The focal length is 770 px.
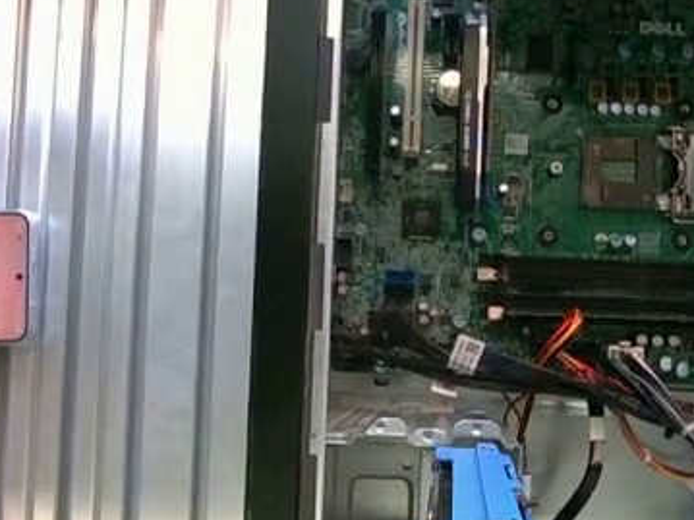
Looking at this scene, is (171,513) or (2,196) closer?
(171,513)

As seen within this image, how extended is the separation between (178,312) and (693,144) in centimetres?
30.8

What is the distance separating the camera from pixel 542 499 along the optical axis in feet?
1.391

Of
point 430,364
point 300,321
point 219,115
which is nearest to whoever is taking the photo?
point 300,321

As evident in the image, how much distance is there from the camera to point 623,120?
0.425 meters

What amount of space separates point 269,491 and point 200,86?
0.924ft

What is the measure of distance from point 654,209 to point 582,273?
5.6cm

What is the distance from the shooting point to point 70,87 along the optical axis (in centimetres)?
48.2

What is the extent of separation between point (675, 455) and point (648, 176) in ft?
0.524

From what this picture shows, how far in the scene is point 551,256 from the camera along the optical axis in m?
0.420

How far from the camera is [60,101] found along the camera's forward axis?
48.1 cm

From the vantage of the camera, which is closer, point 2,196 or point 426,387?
point 426,387

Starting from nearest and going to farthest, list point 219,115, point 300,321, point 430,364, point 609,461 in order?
point 300,321, point 430,364, point 609,461, point 219,115

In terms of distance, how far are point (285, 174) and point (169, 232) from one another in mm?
203

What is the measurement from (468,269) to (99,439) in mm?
237

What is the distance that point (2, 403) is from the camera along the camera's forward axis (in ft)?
1.549

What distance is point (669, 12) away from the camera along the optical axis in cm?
42.9

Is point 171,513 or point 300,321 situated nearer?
point 300,321

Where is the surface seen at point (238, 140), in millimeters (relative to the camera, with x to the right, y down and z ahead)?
(-62, -70, 468)

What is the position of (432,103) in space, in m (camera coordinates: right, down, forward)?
(0.048, -0.088, 0.436)

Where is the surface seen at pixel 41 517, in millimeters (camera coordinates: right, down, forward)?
(-177, 150, 456)

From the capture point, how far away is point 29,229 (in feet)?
1.526

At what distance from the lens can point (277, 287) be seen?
27.6 centimetres
